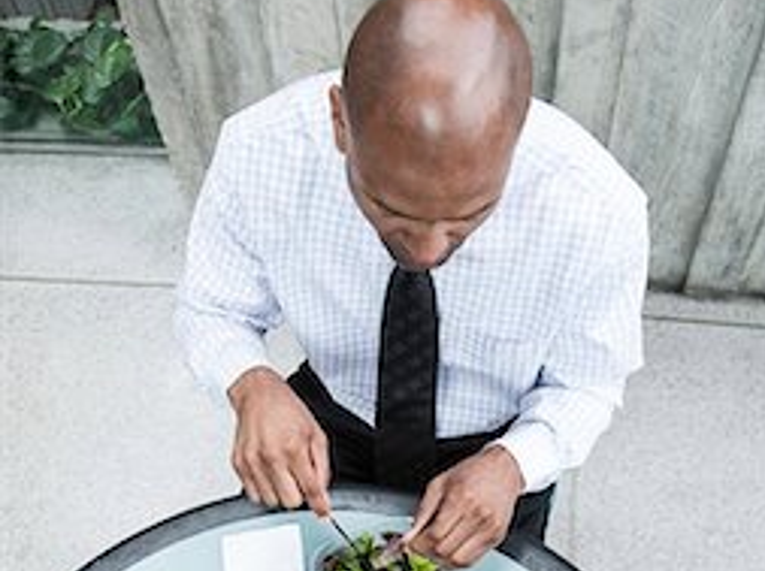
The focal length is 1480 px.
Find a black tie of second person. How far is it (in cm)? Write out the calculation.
Position in the image: (406, 382)
Edge pixels: (403, 487), (412, 273)
Apparent size = √((412 − 403)² + (487 − 273)²) = 214 px
Physical size ≈ 28.3 cm
Distance = focal length × physical size ÷ apparent size = 1480 × 28.3 ÷ 214 = 195.7 cm
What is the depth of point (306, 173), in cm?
179.2
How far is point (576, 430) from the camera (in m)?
1.95
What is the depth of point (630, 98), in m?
2.58
